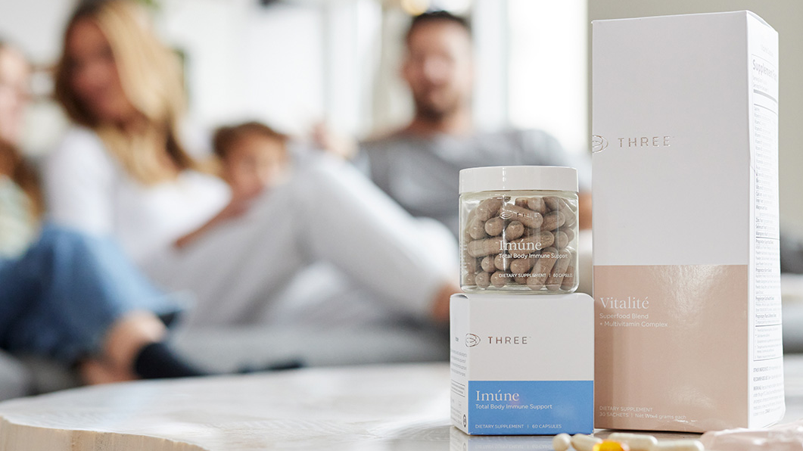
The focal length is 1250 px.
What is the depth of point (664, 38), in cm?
63.8
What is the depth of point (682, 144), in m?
0.634
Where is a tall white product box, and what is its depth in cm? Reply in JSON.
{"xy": [686, 222], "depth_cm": 63.2}
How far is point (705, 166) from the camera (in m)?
0.630
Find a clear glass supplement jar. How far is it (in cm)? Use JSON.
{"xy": [518, 230], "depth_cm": 61.4}
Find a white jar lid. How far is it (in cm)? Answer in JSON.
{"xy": [518, 178], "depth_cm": 62.0}
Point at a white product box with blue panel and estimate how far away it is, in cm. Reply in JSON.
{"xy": [521, 363], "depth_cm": 61.9}
